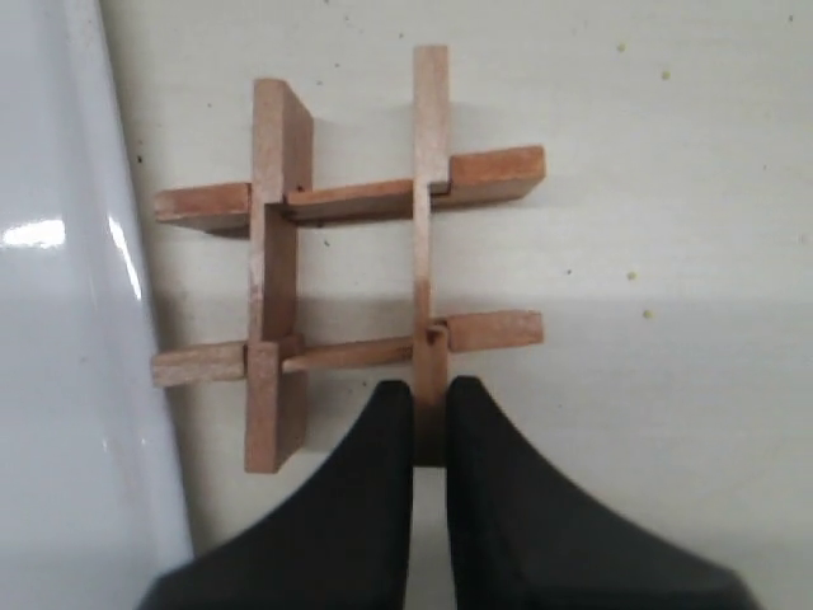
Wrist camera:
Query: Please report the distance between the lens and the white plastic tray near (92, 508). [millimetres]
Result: 141 mm
